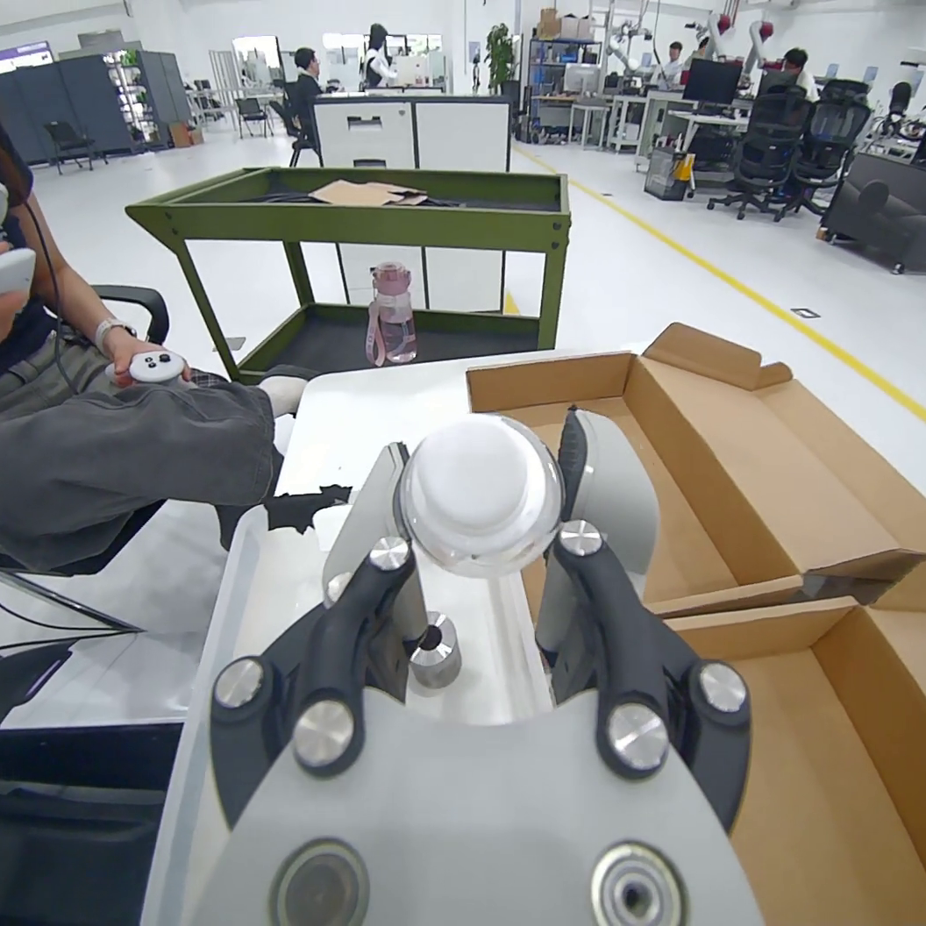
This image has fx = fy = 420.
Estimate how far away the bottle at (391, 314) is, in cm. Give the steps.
Physical size: about 9.5 cm
Opposite edges: (369, 314), (412, 314)
Size in pixels = 412 - 369 = 43 px
Distance = focal length * physical size / size in pixels = 420 * 9.5 / 43 = 92.8 cm
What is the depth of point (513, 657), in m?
0.317
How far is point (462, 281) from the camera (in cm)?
199.7
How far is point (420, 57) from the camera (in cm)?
484.3
